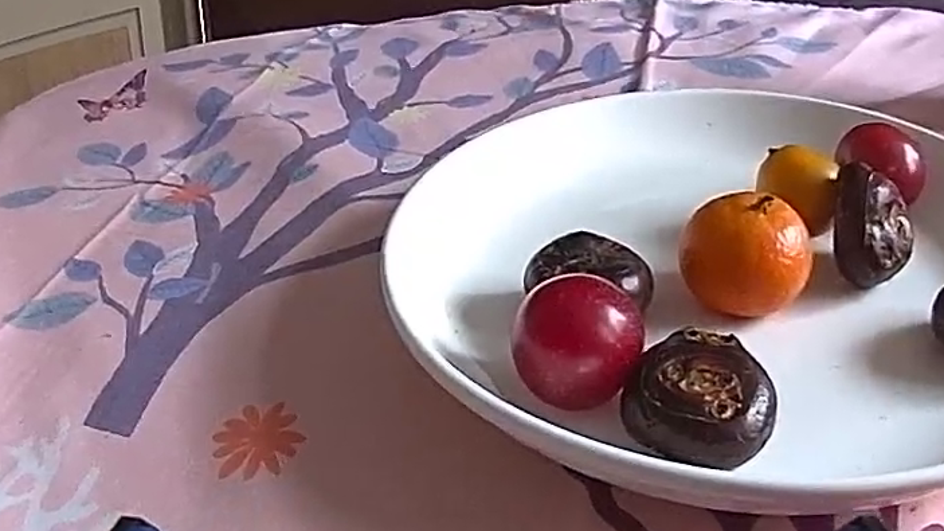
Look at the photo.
Is the red tomato at pixel x=579, y=334 too big across to fit between gripper fingers set to 20 millimetres? (yes/no)
yes
which way does the red tomato at pixel x=579, y=334 need to move to get to the white oval plate at pixel x=878, y=413? left or right?
right
Given that the white oval plate at pixel x=878, y=413 won't move, must the dark chestnut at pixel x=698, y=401 go left or right to reach it?
right
